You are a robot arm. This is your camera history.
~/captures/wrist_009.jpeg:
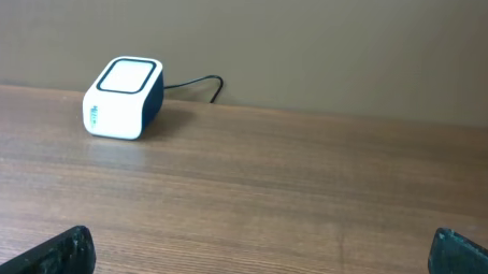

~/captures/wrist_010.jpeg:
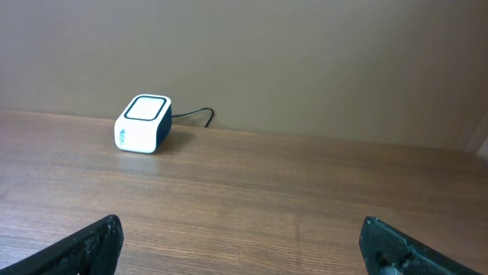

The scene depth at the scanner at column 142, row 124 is 49.2 centimetres.
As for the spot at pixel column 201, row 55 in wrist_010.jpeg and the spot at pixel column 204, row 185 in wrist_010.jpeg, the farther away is the spot at pixel column 201, row 55 in wrist_010.jpeg.
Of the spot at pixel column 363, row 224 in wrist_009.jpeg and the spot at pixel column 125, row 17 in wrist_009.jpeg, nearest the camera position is the spot at pixel column 363, row 224 in wrist_009.jpeg.
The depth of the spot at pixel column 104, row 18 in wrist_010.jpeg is 56.6 centimetres.
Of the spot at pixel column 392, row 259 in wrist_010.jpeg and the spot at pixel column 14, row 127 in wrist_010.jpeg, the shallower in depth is the spot at pixel column 392, row 259 in wrist_010.jpeg.
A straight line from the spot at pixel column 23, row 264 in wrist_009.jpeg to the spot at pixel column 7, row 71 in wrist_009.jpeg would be 75.2 centimetres long.
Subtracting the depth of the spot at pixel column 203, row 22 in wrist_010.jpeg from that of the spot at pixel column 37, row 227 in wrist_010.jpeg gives -23.6 centimetres.
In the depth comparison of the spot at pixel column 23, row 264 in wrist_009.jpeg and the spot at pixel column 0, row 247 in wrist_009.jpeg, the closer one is the spot at pixel column 23, row 264 in wrist_009.jpeg.
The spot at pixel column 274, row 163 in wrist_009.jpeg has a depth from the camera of 48.3 centimetres.
